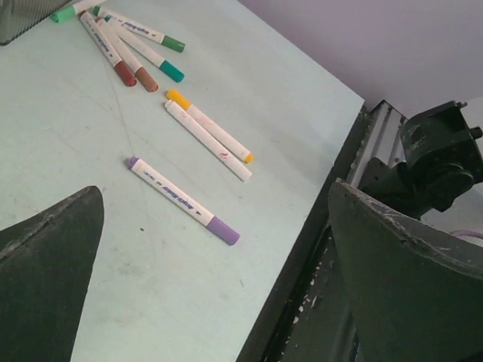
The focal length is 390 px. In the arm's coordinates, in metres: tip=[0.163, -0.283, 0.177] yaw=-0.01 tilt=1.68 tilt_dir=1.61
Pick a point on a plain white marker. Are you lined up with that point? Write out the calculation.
Plain white marker: at (175, 110)
Where the gripper would land if lowered straight down: (101, 341)
Offset right in the image ≈ 0.027 m
Offset up in the image ≈ 0.242 m
Image right, in the arm's axes = (cos(yaw), sin(yaw)) = (cos(-0.01), sin(-0.01)) = (1.000, -0.010)
Image up, in the arm's axes = (-sin(yaw), cos(yaw)) = (0.010, 1.000)
Move = offset right × image right + offset up × image up = 0.027 × (1.000, -0.010) + 0.242 × (0.010, 1.000) = (0.029, 0.242) m
Target = tip + move = (0.163, -0.283) + (0.029, 0.242) = (0.192, -0.041) m
Distance to move = √(0.029² + 0.242²) = 0.244 m
Lined up (within 0.02 m)? 0.244 ≥ 0.02, so no
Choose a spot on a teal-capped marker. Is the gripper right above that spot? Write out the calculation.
Teal-capped marker: at (100, 12)
Where the gripper would land if lowered straight down: (101, 341)
Offset right in the image ≈ -0.087 m
Offset up in the image ≈ 0.372 m
Image right, in the arm's axes = (cos(yaw), sin(yaw)) = (cos(-0.01), sin(-0.01)) = (1.000, -0.010)
Image up, in the arm's axes = (-sin(yaw), cos(yaw)) = (0.010, 1.000)
Move = offset right × image right + offset up × image up = -0.087 × (1.000, -0.010) + 0.372 × (0.010, 1.000) = (-0.083, 0.373) m
Target = tip + move = (0.163, -0.283) + (-0.083, 0.373) = (0.080, 0.090) m
Distance to move = √((-0.083)² + 0.373²) = 0.382 m
Lined up (within 0.02 m)? 0.382 ≥ 0.02, so no
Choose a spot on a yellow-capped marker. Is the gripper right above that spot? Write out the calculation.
Yellow-capped marker: at (212, 128)
Where the gripper would land if lowered straight down: (101, 341)
Offset right in the image ≈ 0.072 m
Offset up in the image ≈ 0.235 m
Image right, in the arm's axes = (cos(yaw), sin(yaw)) = (cos(-0.01), sin(-0.01)) = (1.000, -0.010)
Image up, in the arm's axes = (-sin(yaw), cos(yaw)) = (0.010, 1.000)
Move = offset right × image right + offset up × image up = 0.072 × (1.000, -0.010) + 0.235 × (0.010, 1.000) = (0.074, 0.234) m
Target = tip + move = (0.163, -0.283) + (0.074, 0.234) = (0.237, -0.049) m
Distance to move = √(0.074² + 0.234²) = 0.245 m
Lined up (within 0.02 m)? 0.245 ≥ 0.02, so no
